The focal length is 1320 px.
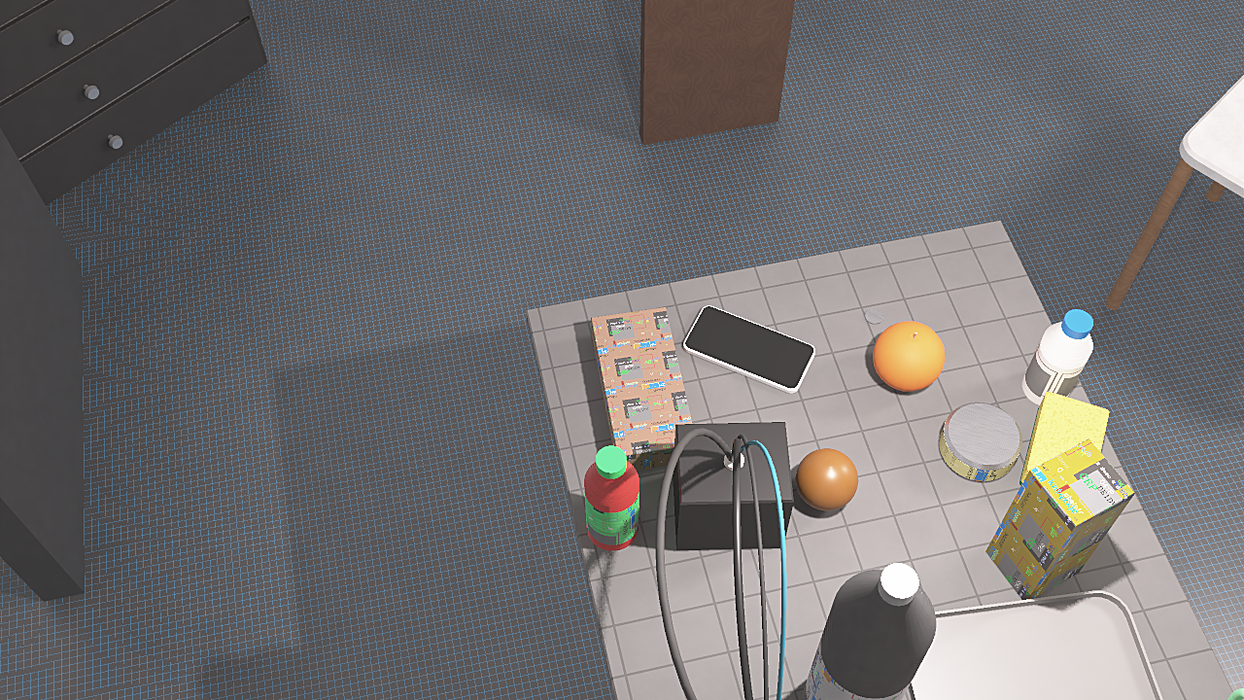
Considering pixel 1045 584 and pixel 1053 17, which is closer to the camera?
pixel 1045 584

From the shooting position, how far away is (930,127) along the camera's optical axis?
2.861 metres

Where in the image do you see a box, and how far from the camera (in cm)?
(640, 384), 146.8 cm

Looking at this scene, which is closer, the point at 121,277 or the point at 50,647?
the point at 50,647

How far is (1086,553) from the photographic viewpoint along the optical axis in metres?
1.329

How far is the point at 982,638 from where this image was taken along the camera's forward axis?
134.4 cm

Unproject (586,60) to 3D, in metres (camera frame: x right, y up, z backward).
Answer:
(-0.080, 0.653, -2.976)

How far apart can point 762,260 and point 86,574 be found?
4.578ft

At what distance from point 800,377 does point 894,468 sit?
0.487ft

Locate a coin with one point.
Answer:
(874,316)

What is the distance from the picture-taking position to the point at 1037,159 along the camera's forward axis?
2.810m

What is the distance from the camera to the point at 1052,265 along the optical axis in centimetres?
265.6

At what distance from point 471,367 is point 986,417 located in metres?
1.282

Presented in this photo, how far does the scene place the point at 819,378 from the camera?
151.8 cm

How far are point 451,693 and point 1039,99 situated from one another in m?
1.796

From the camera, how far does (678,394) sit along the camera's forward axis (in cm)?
146.1

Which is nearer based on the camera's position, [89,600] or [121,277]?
[89,600]

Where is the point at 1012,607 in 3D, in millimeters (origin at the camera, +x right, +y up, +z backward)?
(403, -266, -1361)

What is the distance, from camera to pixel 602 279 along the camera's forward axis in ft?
8.667
